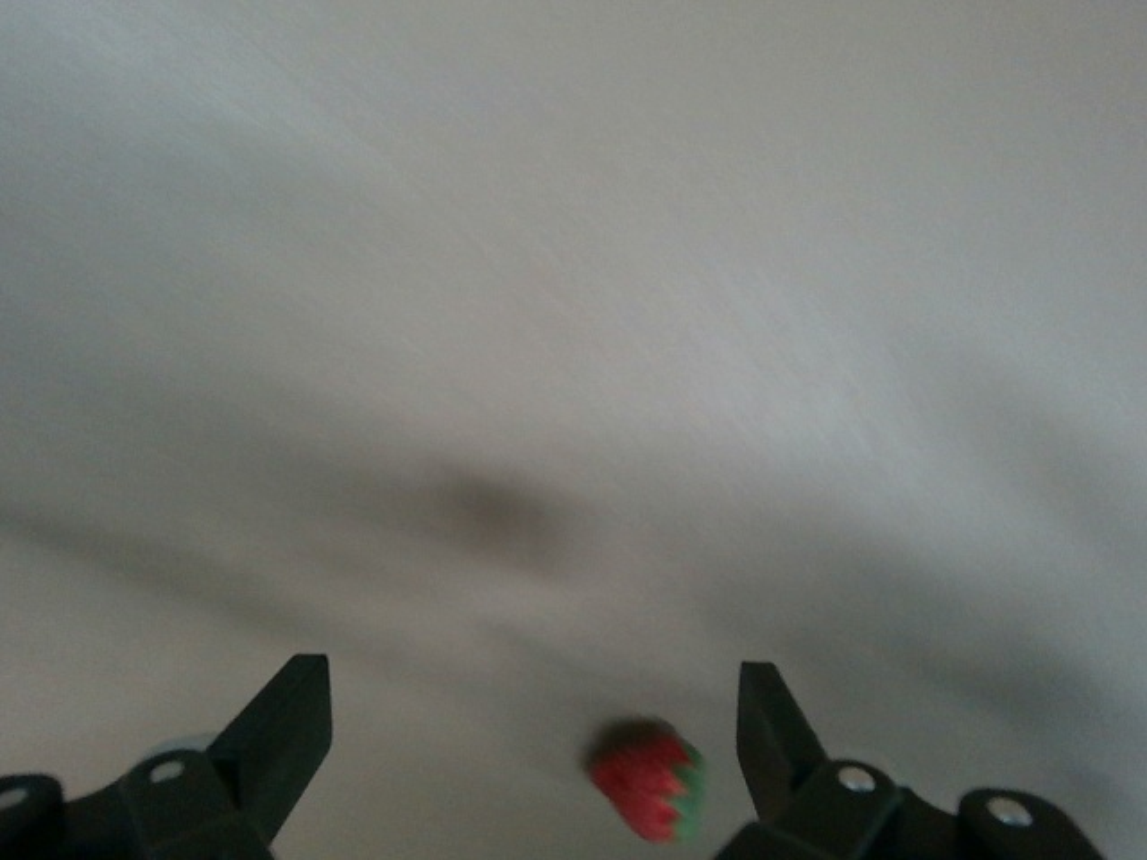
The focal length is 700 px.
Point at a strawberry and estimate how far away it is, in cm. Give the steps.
Location: (649, 780)
Edge pixels: (609, 726), (697, 828)
Size in the image = √((697 - 609)² + (828 - 726)²) = 135 px
Real size ≈ 4.2 cm
Distance = focal length · real size / size in the image = 700 · 4.2 / 135 = 21.8 cm
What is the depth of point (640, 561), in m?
0.224
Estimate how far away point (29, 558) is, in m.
0.199
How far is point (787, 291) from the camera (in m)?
0.212
